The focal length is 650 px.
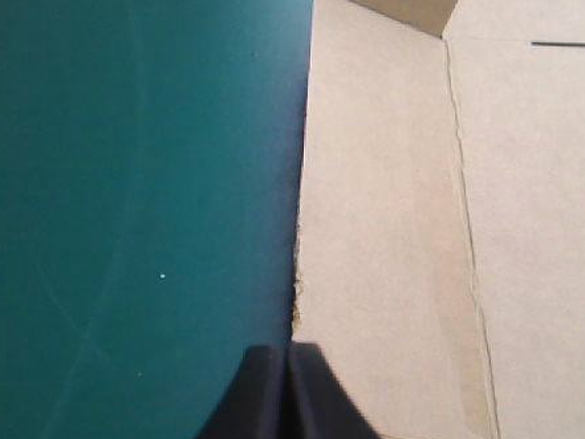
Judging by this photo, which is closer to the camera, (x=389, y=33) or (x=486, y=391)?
(x=486, y=391)

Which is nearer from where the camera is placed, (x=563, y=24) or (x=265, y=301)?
(x=265, y=301)

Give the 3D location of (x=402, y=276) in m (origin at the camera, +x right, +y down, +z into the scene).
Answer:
(0.058, 0.030, 0.345)

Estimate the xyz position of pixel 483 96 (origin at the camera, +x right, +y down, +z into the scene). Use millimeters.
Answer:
(120, -78, 419)

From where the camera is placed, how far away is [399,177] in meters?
0.381

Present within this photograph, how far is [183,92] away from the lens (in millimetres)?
411

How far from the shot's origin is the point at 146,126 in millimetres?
394

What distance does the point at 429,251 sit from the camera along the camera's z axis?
0.353 m

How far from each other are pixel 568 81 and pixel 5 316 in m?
0.362

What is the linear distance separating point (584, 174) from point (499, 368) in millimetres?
138

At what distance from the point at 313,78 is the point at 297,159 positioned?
0.065 meters

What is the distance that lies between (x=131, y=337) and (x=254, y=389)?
9.22 inches

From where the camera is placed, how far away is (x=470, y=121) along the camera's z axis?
407mm

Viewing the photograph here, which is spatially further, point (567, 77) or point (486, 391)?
point (567, 77)

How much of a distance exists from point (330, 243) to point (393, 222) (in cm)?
3.9

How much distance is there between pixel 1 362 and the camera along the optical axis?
1.008ft

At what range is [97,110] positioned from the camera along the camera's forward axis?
0.399 meters

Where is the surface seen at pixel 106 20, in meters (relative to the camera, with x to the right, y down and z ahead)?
(-0.126, -0.135, 0.445)

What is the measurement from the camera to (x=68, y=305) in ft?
1.067

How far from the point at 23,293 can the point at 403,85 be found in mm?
258

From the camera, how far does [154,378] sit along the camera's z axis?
1.007 ft
